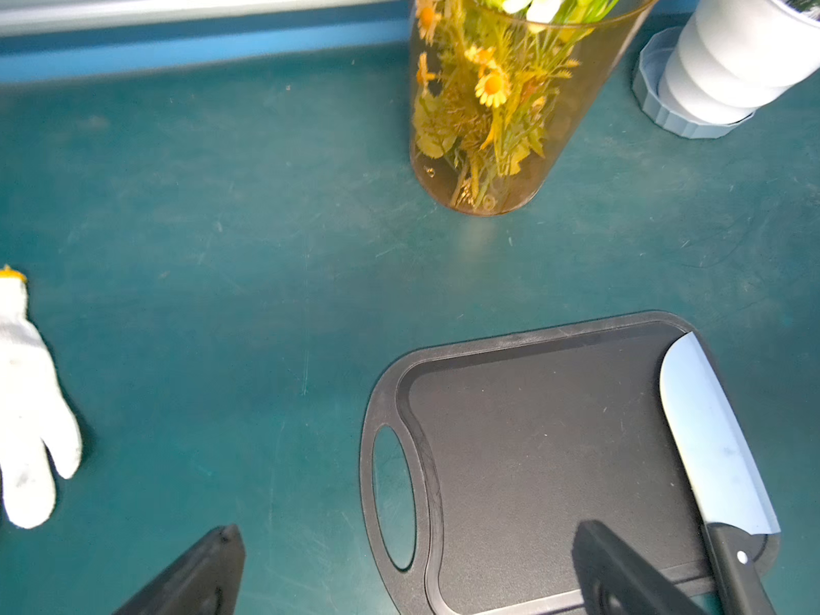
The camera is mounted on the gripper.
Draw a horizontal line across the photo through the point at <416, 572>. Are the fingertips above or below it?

In the photo, the fingertips are above the point at <416, 572>.

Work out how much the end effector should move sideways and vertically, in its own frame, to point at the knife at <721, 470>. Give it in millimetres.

Go 249 mm right and 129 mm down.

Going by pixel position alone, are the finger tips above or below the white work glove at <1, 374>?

In the 2D image, the finger tips are below the white work glove at <1, 374>.

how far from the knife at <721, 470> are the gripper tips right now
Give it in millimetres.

311 mm away.

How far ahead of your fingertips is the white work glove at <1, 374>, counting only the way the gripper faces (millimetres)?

It's 163 mm.

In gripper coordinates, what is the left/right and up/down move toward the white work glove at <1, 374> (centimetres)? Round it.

It's 32 cm left and 6 cm down.

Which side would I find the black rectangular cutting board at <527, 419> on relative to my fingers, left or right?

My answer: right.

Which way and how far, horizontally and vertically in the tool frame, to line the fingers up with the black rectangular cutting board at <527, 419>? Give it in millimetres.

You'd move 96 mm right and 102 mm down.

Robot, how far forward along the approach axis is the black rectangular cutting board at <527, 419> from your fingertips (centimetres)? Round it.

Roughly 16 cm ahead of the tips.

